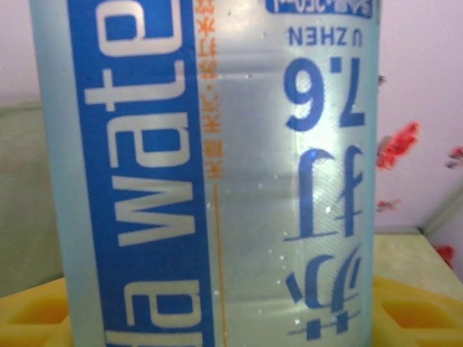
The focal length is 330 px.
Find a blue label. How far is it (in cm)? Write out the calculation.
Position in the image: (129, 6)
Edge pixels: (85, 161), (201, 153)
Size in pixels = √((201 − 85)² + (161 − 153)²) = 116 px
Physical size ≈ 1.8 cm
Depth = focal length × physical size / size in pixels = 330 × 1.8 / 116 = 5.1 cm
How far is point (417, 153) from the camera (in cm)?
67.3
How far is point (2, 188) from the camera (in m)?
0.299
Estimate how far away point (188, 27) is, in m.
0.049
